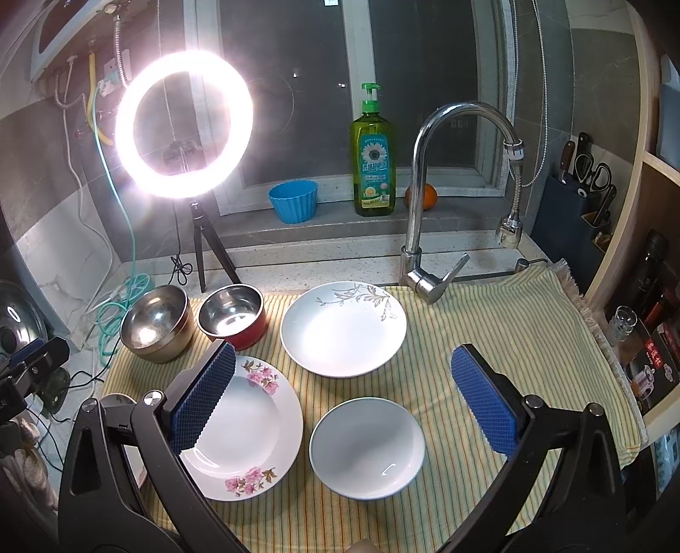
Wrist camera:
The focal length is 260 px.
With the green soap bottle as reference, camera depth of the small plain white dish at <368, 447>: closer.
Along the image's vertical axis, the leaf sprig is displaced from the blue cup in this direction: down.
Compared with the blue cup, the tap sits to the right in the photo.
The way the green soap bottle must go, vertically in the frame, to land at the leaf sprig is down.
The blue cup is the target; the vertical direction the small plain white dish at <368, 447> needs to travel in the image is up.
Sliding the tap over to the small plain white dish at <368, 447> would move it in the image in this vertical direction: down.
